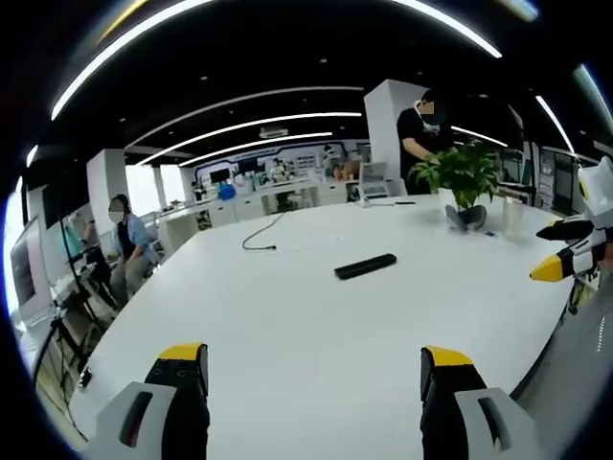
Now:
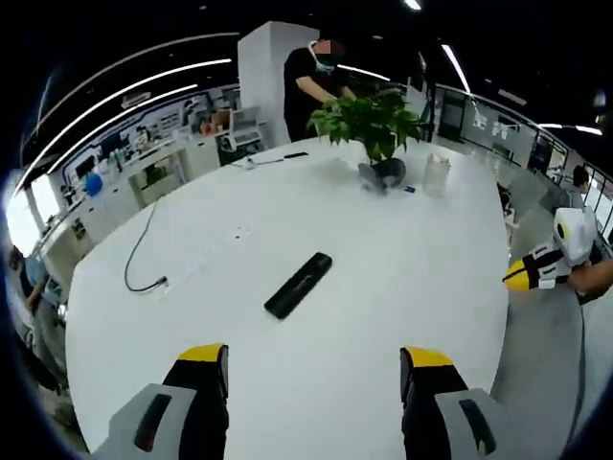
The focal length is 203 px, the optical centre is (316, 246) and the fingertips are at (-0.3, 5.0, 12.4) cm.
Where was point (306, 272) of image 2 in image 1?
[374, 261]
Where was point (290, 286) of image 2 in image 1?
[358, 265]
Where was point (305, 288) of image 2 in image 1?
[369, 269]
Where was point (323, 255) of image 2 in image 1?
[392, 255]
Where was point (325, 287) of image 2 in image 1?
[385, 272]
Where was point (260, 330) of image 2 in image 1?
[324, 282]
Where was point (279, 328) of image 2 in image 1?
[339, 285]
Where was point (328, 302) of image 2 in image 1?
[381, 280]
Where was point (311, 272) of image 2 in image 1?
[378, 261]
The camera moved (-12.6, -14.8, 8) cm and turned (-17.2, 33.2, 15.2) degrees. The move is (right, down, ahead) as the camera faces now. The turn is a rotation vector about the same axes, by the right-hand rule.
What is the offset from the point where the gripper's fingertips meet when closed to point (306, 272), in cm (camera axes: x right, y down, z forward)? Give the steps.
Same point in image 1: (374, 261)
Lens distortion: small
Without the rotation = (374, 261) rotated by (17.2, -33.2, -15.2) degrees = (247, 198)
Parallax in y = 198 - 272 = -74 px
Pixels from centre = 198 - 246 = -48 px
Depth = (focal length · move down - pixels from centre · move ahead) / parallax = (203 · (-14.8) - (-48) · 8) / (-74) = (-3004.4 - (-384)) / (-74) = -2620.4 / (-74) = 35.4 cm
Right of the camera ≈ -1.9 cm
Down from the camera ≈ 4.6 cm
From the fingertips = (right, down, depth) - fingertips = (-1.9, 4.6, 35.4) - (-0.3, 5.0, 12.4) = (-1.6, -0.4, 23.0) cm
Between the fingers? no
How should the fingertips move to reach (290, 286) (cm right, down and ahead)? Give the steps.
Same point in image 1: (358, 265)
Lens distortion: small
Without the rotation = (358, 265) rotated by (17.2, -33.2, -15.2) degrees = (231, 206)
Parallax in y = 206 - 286 = -80 px
Pixels from centre = 206 - 246 = -40 px
Depth = (focal length · move down - pixels from centre · move ahead) / parallax = (203 · (-14.8) - (-40) · 8) / (-80) = (-3004.4 - (-320)) / (-80) = -2684.4 / (-80) = 33.6 cm
Right of the camera ≈ -4.5 cm
Down from the camera ≈ 6.7 cm
From the fingertips = (right, down, depth) - fingertips = (-4.5, 6.7, 33.6) - (-0.3, 5.0, 12.4) = (-4.2, 1.7, 21.2) cm
Between the fingers? no
